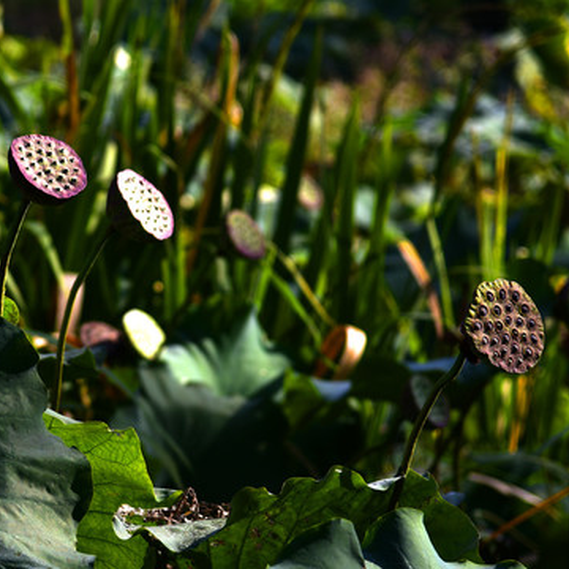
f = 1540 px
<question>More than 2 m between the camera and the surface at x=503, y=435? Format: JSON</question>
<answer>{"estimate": true}</answer>
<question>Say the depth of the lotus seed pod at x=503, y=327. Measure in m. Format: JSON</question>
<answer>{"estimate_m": 1.45}</answer>
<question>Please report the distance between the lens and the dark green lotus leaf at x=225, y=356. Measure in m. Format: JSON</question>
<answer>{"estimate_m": 2.32}</answer>
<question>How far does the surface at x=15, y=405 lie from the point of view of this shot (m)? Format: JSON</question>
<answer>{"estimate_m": 1.47}</answer>
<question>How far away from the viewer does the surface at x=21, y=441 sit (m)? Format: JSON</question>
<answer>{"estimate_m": 1.46}</answer>
